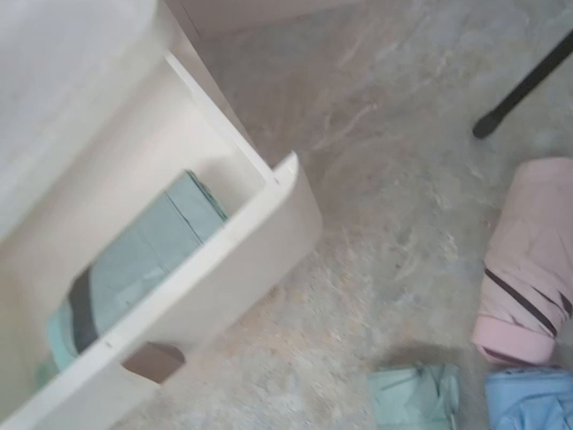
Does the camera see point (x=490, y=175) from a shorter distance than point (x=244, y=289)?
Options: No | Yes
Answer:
No
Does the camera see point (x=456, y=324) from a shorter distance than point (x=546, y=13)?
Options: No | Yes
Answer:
Yes
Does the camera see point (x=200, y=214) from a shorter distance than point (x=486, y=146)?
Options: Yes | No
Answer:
Yes
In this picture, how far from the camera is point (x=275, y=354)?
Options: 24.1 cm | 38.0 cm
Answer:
38.0 cm
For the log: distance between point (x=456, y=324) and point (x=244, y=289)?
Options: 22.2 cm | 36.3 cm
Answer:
22.2 cm
